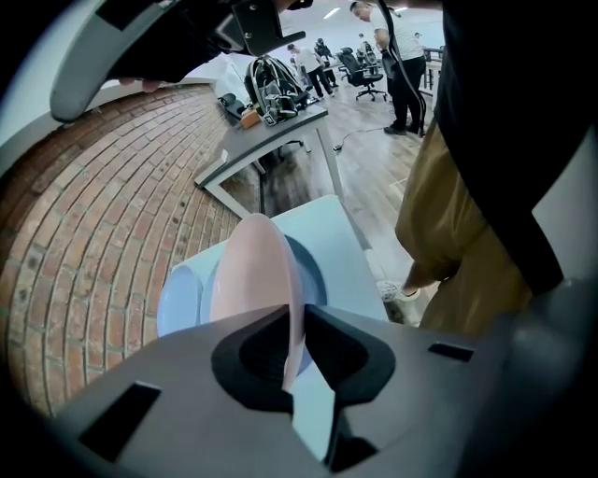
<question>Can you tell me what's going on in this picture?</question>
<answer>A gripper holds a pink dish upright over a small pale table with blue dishes, beside a brick-patterned surface, while people stand in an office-like room behind.</answer>
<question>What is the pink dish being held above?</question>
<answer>It is held above a pale table with blue dishes on it.</answer>
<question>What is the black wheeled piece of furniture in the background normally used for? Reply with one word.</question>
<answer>Sitting</answer>
<question>How far is pixel (199, 261) from where the picture was taken? Roughly is fine. Tell me briefly.</question>
<answer>Pixel (199, 261) is at a depth of 36 centimeters.</answer>
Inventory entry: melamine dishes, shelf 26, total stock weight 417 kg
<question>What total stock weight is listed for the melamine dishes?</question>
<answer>The listed total stock weight is 417 kg.</answer>
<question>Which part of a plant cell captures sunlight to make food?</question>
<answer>The chloroplast</answer>
<question>How far does the camera sit from the blue plate at pixel (314, 274)? Roughly is fine. Answer in a sentence.</question>
<answer>The distance between the lens and the blue plate at pixel (314, 274) is 20 centimeters.</answer>
